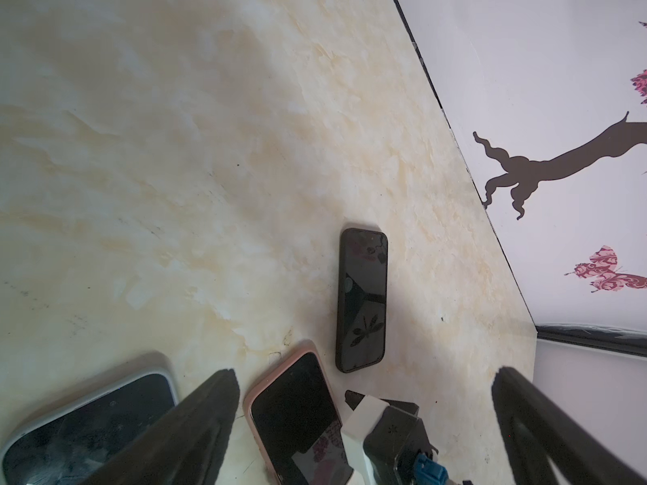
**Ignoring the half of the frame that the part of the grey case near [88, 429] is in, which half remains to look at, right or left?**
right

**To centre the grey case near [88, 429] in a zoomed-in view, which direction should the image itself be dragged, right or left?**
right

